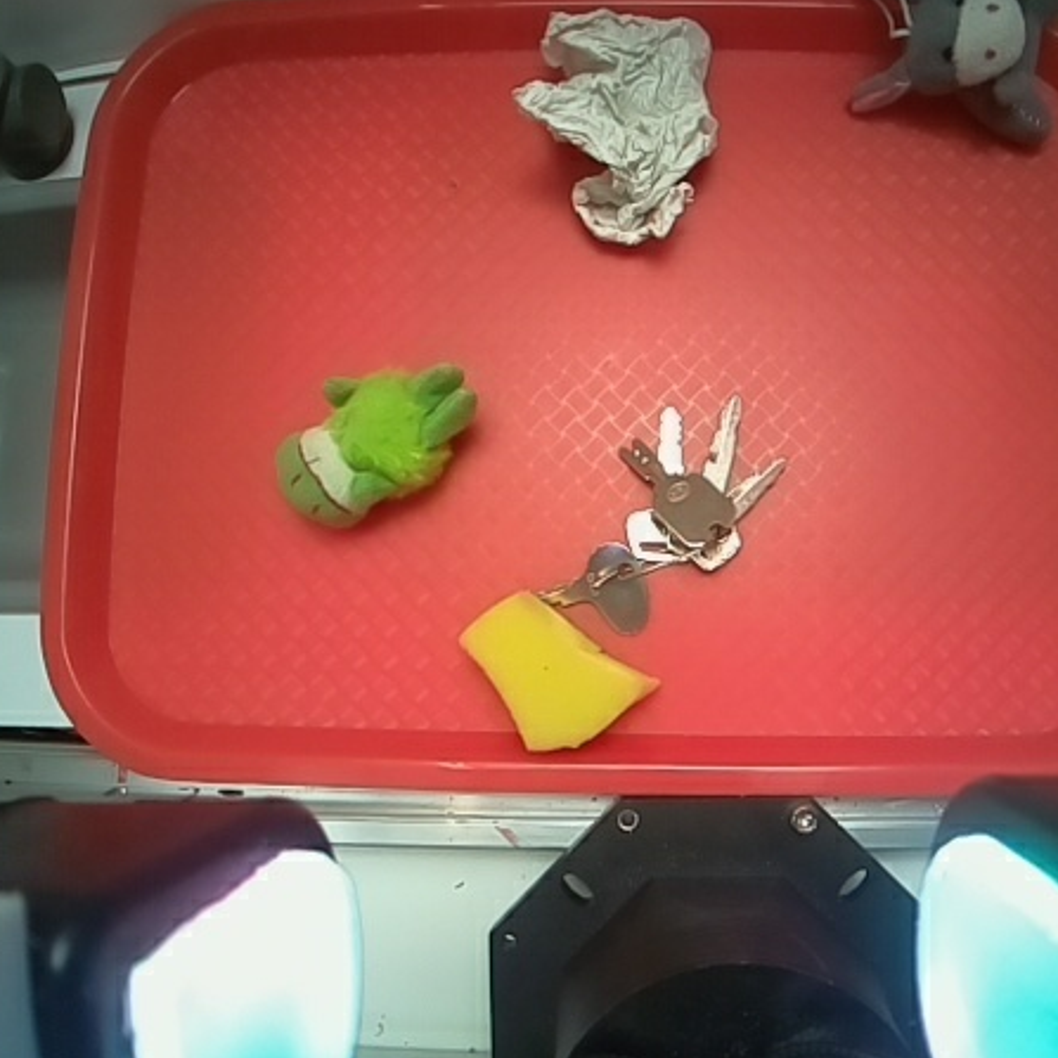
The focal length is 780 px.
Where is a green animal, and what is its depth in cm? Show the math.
Pixel: (379, 450)
Endpoints: (280, 483), (465, 388)
Size in pixels = √((465 − 280)² + (483 − 388)²) = 208 px
Actual size ≈ 7.1 cm
Distance from the camera = focal length × actual size / size in pixels = 780 × 7.1 / 208 = 26.6 cm
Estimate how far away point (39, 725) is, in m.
0.29
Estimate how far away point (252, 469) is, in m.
0.29
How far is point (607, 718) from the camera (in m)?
0.26
